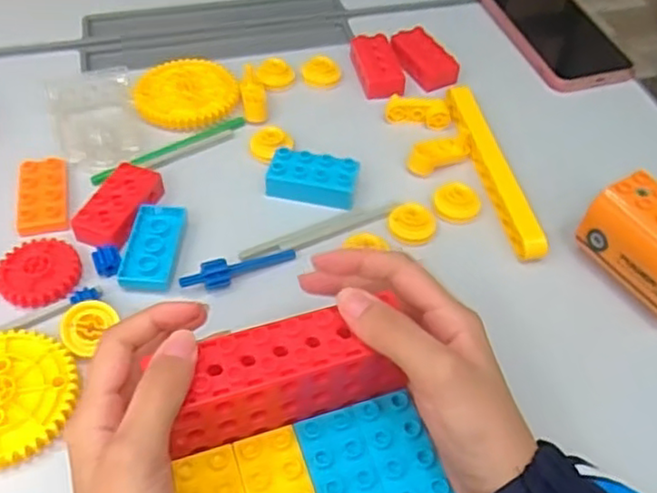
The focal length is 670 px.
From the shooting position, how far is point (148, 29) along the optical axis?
62.7 centimetres

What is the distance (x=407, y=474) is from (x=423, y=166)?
0.243 metres

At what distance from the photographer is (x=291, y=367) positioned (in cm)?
31.1

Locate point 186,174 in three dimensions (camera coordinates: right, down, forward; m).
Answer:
(-0.104, -0.053, 0.491)

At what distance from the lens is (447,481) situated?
31.9 centimetres

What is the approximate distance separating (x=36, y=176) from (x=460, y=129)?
0.313 meters

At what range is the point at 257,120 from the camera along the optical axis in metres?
0.531

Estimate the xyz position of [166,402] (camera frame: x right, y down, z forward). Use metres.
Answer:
(-0.068, 0.065, 0.281)

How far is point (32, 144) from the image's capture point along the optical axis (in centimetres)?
51.5

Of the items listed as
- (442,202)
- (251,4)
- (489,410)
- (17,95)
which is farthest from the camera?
(251,4)

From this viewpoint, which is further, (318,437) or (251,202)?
(251,202)

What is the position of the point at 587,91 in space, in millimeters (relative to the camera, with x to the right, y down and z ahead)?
(219, -131, 569)

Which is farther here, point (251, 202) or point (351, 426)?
point (251, 202)

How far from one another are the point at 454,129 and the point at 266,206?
166mm

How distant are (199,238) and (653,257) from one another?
0.286 m

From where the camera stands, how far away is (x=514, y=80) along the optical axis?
0.586 metres

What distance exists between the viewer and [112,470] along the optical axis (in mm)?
267

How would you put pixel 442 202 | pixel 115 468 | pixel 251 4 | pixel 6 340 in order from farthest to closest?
pixel 251 4 > pixel 442 202 > pixel 6 340 > pixel 115 468

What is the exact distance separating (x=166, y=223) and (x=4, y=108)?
19.0 cm

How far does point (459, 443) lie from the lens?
11.41 inches

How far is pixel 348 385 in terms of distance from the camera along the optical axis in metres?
0.331

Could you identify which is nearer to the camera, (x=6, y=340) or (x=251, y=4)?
(x=6, y=340)

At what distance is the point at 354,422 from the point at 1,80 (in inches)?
15.79
